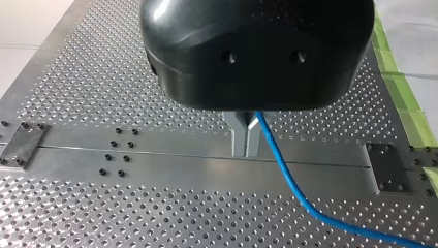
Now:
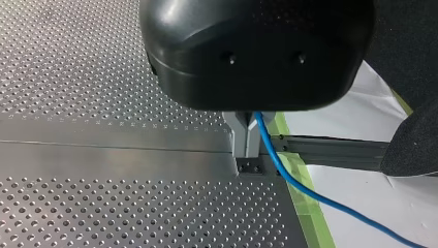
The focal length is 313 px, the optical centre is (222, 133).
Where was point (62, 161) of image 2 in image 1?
[197, 173]
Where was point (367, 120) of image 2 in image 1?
out of view
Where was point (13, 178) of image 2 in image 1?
[157, 188]
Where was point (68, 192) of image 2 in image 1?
[205, 204]
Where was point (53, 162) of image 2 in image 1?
[189, 174]
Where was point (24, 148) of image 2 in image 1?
[164, 159]
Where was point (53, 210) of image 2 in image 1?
[192, 221]
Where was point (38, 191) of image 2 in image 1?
[179, 202]
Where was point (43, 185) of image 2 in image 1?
[183, 196]
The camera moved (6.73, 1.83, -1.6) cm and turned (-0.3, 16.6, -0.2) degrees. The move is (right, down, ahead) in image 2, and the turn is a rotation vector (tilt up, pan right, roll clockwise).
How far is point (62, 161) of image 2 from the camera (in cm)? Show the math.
Match in image 1: (197, 173)
Lens distortion: small
Without the rotation = (197, 173) rotated by (0.3, -16.6, 0.2) degrees = (101, 174)
Disparity in x = 101 - 62 = 39 px
Pixels from centre = 101 - 222 = -121 px
Depth = (focal length * move right - pixels from centre * move ahead) / disparity = (313 * 6.73 - (-121) * (-1.6)) / 39 = (2106.49 - 193.6) / 39 = 1912.89 / 39 = 49.0 cm
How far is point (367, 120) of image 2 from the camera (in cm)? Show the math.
Match in image 1: out of view, so can't triangulate
Depth: about 77.4 cm
